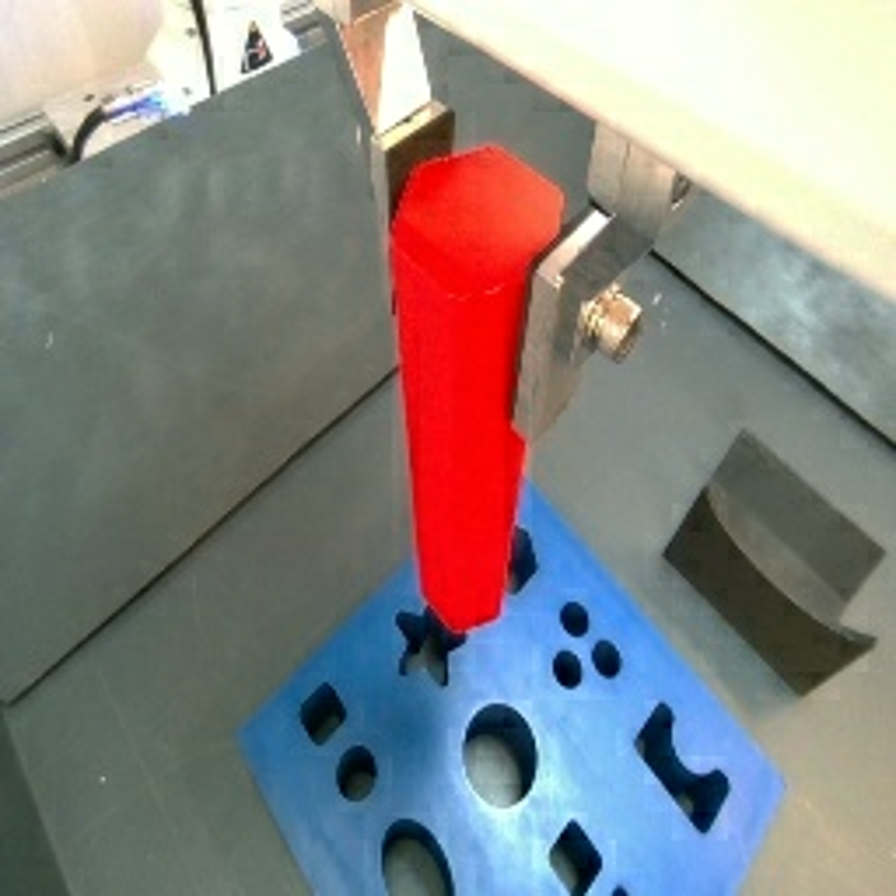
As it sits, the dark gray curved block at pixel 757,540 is 0.065 m tall.
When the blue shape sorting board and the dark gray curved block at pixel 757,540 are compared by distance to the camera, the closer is the blue shape sorting board.
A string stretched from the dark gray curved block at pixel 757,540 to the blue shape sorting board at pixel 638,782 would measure 0.214 m.
